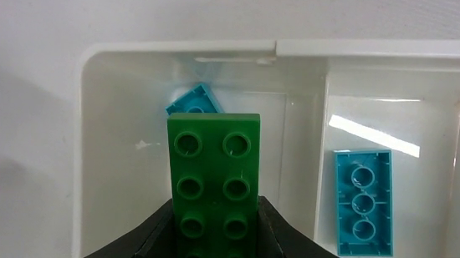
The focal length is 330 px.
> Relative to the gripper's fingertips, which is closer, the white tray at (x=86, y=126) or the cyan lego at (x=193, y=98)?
The white tray.
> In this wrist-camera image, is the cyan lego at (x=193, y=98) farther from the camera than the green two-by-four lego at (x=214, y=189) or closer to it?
Farther.
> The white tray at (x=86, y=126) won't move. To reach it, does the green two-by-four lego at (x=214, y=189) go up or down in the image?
Up.
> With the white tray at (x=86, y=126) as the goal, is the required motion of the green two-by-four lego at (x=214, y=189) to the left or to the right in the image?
Left.
